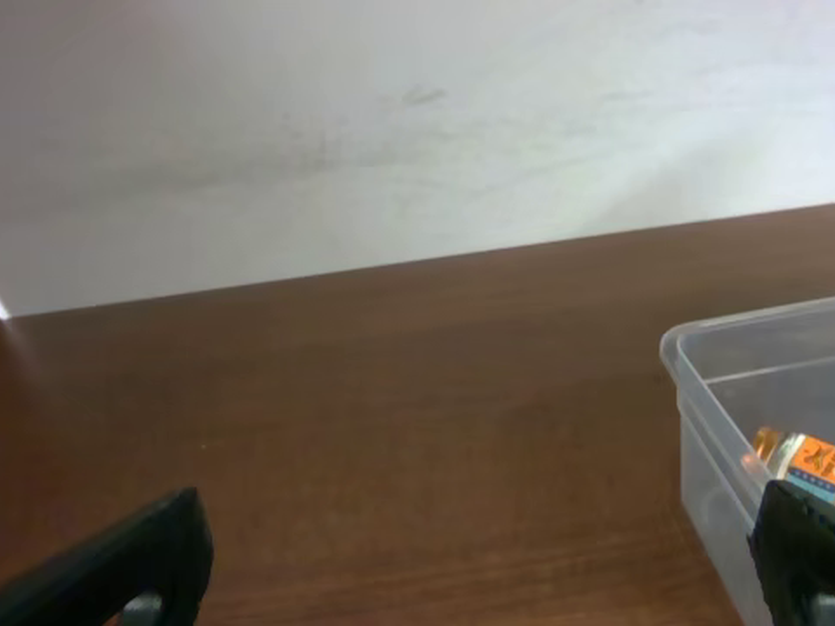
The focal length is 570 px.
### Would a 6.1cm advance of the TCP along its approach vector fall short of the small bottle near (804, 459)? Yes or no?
Yes

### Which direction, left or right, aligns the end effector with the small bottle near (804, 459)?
right

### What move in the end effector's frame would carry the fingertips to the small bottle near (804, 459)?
14.6cm to the right / 10.1cm down / 13.1cm forward

